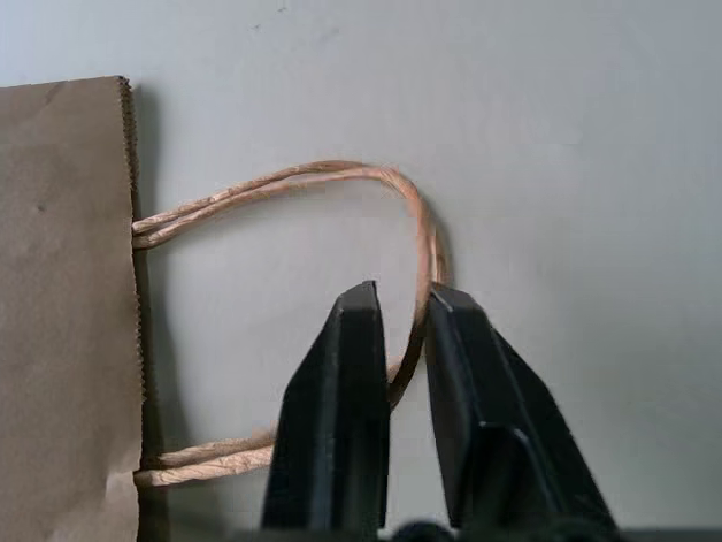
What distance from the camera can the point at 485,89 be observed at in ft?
0.48

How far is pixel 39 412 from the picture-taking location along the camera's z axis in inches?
4.63

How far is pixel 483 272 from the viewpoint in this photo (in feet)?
0.42

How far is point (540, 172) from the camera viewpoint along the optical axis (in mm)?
136

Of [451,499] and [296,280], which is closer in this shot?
[451,499]

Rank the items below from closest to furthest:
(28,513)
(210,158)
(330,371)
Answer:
(330,371)
(28,513)
(210,158)

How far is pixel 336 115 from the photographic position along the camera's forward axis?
0.15m

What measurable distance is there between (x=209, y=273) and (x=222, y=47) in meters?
0.09

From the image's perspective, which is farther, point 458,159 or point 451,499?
point 458,159

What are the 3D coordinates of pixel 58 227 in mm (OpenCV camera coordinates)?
(-93, -13, 139)

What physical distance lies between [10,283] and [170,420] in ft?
0.21

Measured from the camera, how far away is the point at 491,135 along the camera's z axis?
14.2cm

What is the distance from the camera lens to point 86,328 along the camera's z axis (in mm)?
127

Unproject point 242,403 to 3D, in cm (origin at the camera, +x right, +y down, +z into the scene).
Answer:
(-3.2, 3.6, 12.3)

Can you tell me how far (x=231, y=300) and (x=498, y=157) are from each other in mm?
92

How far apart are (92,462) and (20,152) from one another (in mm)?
104

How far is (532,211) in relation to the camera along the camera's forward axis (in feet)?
0.43

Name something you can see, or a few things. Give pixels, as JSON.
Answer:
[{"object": "cord", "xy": [422, 238]}]
